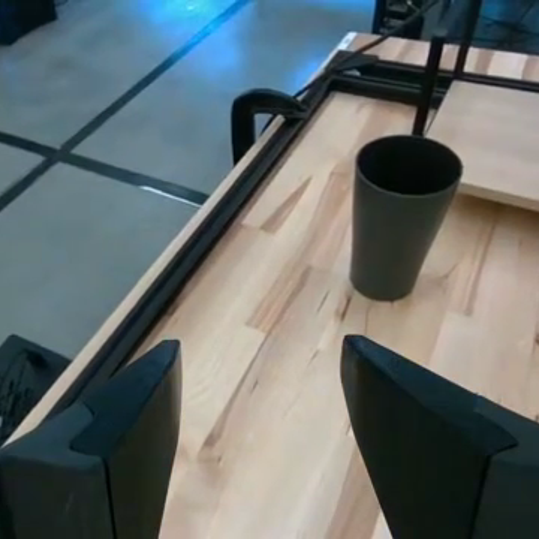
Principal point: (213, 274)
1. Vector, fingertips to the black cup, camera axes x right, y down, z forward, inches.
(5.9, -4.3, 11.5)
